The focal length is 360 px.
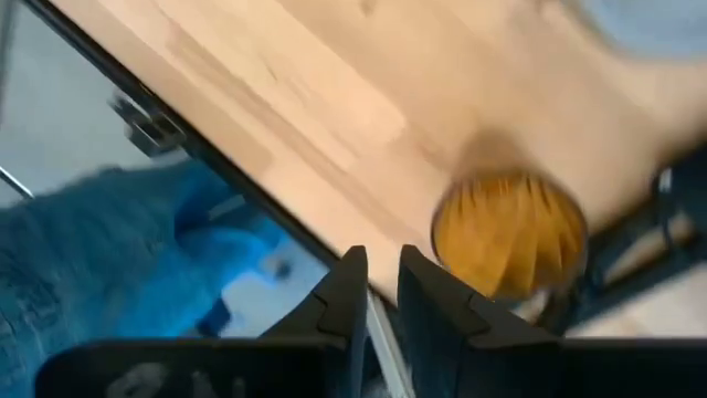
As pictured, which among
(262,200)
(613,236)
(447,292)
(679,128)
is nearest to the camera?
(447,292)

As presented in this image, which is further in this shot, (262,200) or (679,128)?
(262,200)

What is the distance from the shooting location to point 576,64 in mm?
299

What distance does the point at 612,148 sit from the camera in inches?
12.41

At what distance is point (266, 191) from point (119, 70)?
0.770 ft

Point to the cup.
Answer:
(508, 234)

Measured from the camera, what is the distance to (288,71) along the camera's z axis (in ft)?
1.245

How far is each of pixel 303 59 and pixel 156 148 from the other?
0.663 feet

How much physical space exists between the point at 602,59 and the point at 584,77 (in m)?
0.018

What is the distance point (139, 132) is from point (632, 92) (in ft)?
1.580

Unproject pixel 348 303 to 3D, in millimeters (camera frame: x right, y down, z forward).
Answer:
(-1, 19, 67)

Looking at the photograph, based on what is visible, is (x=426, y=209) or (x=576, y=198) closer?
(x=576, y=198)

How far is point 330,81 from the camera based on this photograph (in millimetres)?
370

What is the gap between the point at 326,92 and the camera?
0.377 m

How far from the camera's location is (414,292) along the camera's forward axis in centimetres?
9.2

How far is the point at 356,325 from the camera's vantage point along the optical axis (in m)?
0.064

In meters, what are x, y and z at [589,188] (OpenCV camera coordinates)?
(0.222, -0.011, 0.335)

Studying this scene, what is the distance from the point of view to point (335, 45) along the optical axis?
354mm
